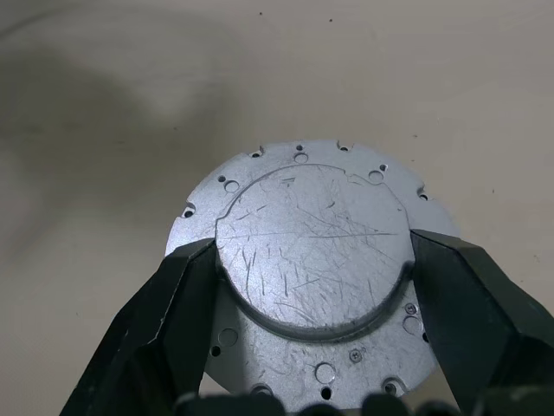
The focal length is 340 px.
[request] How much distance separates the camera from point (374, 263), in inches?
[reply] 3.7 in
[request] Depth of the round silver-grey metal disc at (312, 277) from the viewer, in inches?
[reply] 3.6 in
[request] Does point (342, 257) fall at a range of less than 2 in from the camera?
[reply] no
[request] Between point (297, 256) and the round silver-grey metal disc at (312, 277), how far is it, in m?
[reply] 0.007 m
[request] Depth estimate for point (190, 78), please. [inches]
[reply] 7.3 in
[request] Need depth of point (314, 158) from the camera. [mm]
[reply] 110 mm
